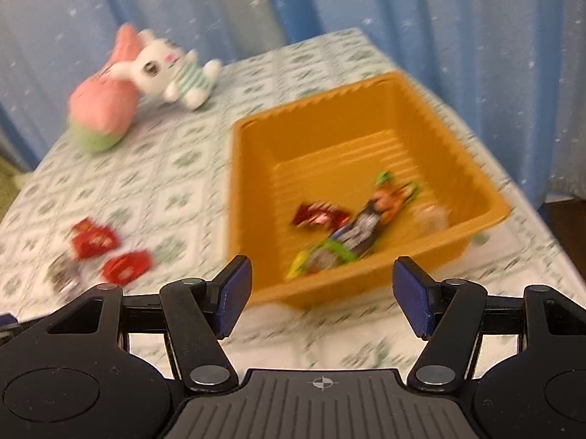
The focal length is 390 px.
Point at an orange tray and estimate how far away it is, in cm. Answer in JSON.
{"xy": [324, 147], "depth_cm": 47.0}
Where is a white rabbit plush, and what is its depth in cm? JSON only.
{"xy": [170, 72], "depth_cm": 63.0}
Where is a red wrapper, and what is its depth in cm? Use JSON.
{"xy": [121, 270], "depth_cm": 36.9}
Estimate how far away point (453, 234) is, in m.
0.246
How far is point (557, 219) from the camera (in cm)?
114.3
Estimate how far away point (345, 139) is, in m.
0.468
